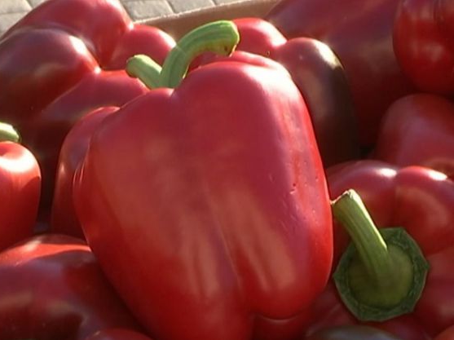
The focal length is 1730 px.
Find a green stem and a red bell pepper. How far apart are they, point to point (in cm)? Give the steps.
Green stem: pixel (376, 265), depth ≈ 60.7 cm
Red bell pepper: pixel (310, 81), depth ≈ 67.8 cm
Offset across the image ≈ 7.0 cm
Depth offset = 67.8 − 60.7 = 7.1 cm
Straight-line distance = √(offset across the image² + depth offset²) = √(7.0² + 7.1²) = 10.0 cm
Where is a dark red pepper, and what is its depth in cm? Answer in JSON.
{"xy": [68, 170], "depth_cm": 65.5}
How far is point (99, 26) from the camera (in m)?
0.75
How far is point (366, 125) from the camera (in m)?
0.73
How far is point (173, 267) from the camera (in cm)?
57.0
